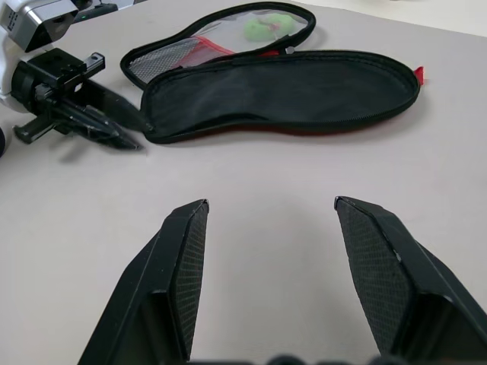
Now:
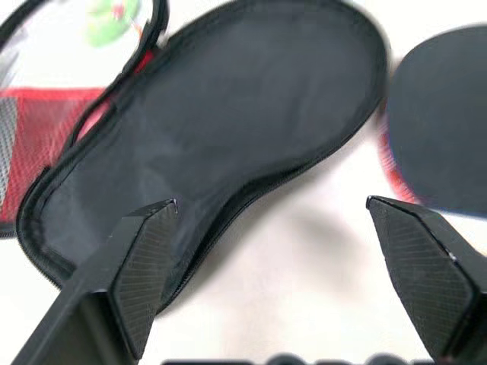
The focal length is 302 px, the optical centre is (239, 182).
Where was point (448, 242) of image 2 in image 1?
on the gripper
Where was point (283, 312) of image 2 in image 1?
out of view
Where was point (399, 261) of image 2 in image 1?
on the gripper
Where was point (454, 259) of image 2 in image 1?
on the gripper
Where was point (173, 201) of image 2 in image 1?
on the gripper
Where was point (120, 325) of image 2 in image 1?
on the gripper
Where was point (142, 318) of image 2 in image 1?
on the gripper
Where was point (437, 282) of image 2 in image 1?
on the gripper
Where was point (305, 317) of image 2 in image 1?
out of view
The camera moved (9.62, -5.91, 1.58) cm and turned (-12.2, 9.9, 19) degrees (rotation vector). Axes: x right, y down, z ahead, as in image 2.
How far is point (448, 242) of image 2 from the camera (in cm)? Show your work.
In image 1: it moves with the camera, so can't triangulate
Depth ≈ 6.8 cm
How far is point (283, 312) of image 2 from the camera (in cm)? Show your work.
In image 1: out of view, so can't triangulate
Depth ≈ 15.5 cm
